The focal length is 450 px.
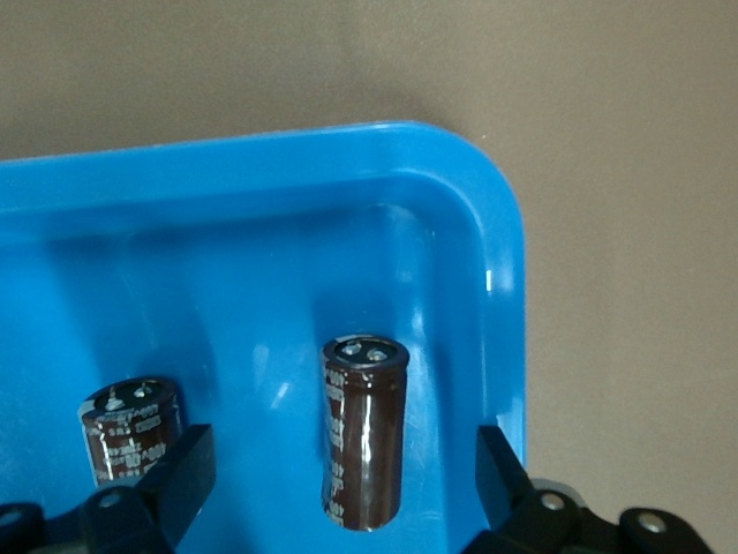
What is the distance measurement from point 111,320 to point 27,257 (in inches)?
1.34

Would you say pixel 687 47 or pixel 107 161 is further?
pixel 687 47

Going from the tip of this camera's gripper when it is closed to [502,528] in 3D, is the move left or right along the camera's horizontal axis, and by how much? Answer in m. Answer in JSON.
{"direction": "right", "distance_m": 0.036}

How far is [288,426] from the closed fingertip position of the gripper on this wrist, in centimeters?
2.4

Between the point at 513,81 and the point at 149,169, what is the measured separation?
11.3 centimetres

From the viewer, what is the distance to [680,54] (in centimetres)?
14.3

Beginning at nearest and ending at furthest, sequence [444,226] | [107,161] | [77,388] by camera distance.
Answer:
[107,161] → [444,226] → [77,388]

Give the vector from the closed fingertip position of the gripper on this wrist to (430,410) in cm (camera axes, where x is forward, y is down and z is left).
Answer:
(0.8, -1.3, -3.3)

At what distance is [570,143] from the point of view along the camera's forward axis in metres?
0.149

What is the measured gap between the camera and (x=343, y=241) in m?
0.154

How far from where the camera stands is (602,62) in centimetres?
14.3

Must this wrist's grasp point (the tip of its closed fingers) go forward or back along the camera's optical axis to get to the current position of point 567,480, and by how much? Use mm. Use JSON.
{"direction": "forward", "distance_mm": 20}

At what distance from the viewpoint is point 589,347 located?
16.8 cm

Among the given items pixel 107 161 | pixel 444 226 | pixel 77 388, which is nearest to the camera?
pixel 107 161

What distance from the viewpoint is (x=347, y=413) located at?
0.140 metres

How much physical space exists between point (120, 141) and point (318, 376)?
0.105m

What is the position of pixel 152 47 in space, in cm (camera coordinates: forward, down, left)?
(13.9, -7.3, 6.9)

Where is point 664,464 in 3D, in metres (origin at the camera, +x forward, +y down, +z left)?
(0.183, 0.075, -0.121)

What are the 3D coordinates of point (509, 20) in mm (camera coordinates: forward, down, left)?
(139, -82, -43)

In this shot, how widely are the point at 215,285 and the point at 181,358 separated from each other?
0.032 meters

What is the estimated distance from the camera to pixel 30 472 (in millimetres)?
175

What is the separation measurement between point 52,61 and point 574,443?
0.230 meters

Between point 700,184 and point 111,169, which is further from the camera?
point 700,184

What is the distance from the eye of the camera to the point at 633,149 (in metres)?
0.150

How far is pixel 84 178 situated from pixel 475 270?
0.357ft

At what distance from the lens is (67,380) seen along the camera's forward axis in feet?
0.543

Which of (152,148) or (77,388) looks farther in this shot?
(77,388)
